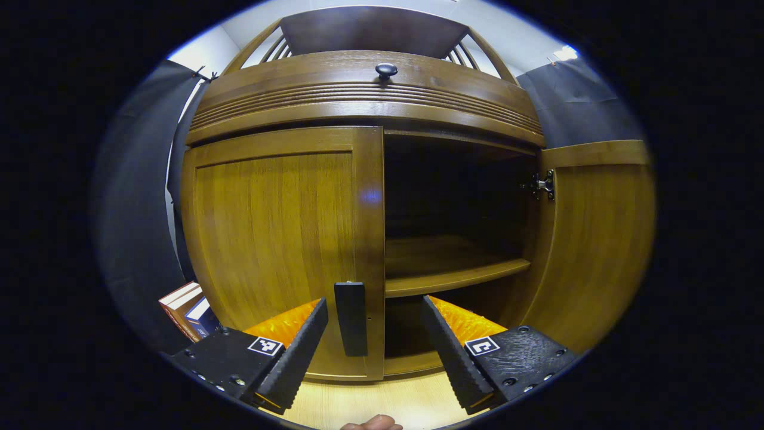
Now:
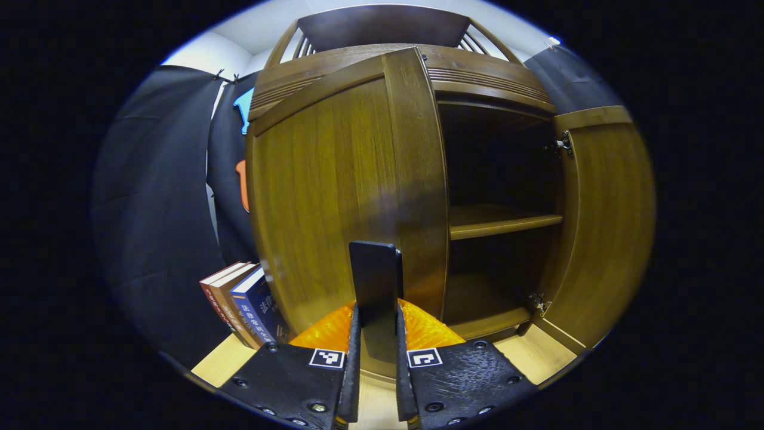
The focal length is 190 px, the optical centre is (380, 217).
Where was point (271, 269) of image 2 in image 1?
[215, 306]
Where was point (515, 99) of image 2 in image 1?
[497, 129]
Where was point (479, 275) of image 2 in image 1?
hidden
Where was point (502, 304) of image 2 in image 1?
hidden
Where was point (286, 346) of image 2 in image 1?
on the gripper
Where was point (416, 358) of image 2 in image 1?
on the gripper
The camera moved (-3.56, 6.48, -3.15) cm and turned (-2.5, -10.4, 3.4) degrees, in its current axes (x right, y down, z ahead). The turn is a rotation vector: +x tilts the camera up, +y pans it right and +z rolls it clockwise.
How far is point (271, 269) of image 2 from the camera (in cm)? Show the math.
Same point in image 1: (215, 306)
Lens distortion: too large to triangulate
Estimated depth ~ 24.9 cm
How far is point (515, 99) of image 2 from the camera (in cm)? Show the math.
Same point in image 1: (497, 129)
Lens distortion: too large to triangulate
Estimated depth ~ 18.6 cm
